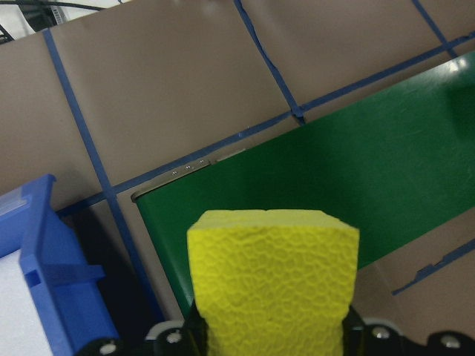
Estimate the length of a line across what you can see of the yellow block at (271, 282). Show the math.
Real size ≈ 6.1 cm
Edge pixels: (192, 282), (355, 282)
Size in pixels = 355 - 192 = 163 px
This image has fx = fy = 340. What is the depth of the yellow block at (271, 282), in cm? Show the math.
Depth = focal length · real size / size in pixels = 340 · 6.1 / 163 = 12.7 cm
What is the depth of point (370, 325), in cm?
11.6
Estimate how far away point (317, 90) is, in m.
0.438
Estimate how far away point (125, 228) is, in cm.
38.2
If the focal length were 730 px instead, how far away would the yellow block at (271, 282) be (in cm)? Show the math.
Depth = focal length · real size / size in pixels = 730 · 6.1 / 163 = 27.3 cm
